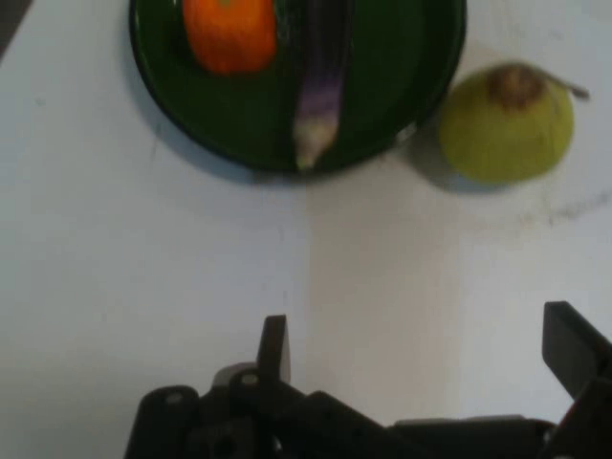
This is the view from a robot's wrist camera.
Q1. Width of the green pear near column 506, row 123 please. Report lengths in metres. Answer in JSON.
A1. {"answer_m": 0.076}

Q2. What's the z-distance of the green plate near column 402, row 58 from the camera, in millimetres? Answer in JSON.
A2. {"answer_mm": 400}

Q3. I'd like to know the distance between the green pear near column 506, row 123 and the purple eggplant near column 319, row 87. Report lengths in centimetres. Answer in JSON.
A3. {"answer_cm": 11.7}

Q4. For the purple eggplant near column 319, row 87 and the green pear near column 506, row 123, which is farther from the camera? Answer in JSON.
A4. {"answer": "purple eggplant"}

